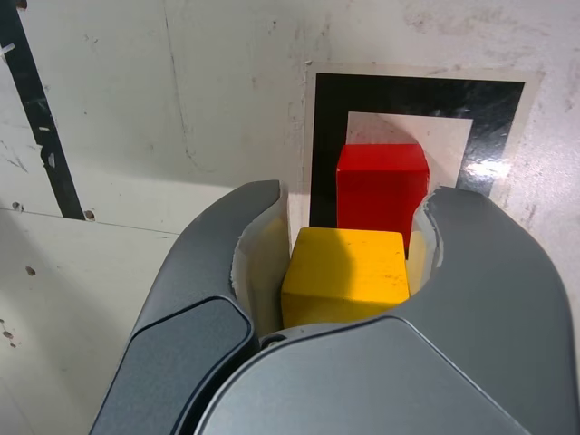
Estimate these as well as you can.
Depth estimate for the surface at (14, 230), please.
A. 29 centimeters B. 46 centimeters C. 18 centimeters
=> A
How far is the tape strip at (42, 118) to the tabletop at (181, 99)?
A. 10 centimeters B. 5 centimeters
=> A
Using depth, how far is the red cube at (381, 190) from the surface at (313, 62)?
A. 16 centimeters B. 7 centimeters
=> B
